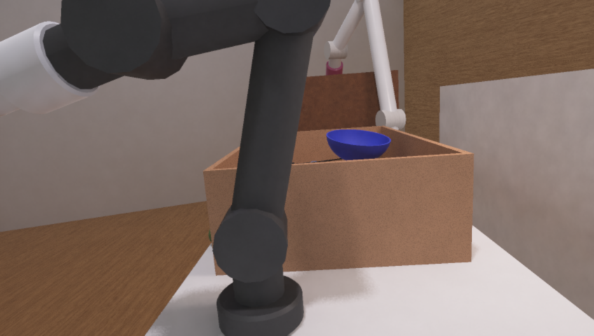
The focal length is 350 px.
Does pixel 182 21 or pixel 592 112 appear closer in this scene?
pixel 182 21

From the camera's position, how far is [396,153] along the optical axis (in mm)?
913

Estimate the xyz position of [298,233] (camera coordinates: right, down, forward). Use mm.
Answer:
(3, 101, 538)

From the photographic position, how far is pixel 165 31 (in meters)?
0.294

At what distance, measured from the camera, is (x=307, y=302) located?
464mm

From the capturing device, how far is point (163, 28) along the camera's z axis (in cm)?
28.9

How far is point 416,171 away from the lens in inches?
20.29

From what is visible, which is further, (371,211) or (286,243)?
(371,211)

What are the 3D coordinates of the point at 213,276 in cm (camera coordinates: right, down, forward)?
(-13.2, 17.2, 55.4)

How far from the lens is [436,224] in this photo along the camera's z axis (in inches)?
20.86

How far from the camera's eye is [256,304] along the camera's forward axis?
39.9 centimetres

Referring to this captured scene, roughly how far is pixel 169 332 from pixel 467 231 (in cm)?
44.0

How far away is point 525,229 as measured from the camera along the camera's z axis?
786 millimetres

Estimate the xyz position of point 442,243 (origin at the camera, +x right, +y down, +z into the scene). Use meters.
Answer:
(0.223, 0.115, 0.535)

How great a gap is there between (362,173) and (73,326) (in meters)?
2.013

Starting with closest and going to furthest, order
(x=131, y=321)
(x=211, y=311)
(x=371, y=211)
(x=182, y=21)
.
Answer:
(x=182, y=21)
(x=211, y=311)
(x=371, y=211)
(x=131, y=321)

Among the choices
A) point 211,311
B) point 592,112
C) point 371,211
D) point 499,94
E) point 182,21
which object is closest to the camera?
point 182,21

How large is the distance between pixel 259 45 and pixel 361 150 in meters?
0.473

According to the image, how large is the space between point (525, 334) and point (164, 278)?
2.284 metres

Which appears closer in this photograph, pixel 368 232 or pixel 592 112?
pixel 368 232

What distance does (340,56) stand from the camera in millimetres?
1380

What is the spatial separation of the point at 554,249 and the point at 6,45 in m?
0.898

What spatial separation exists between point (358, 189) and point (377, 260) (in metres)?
0.118
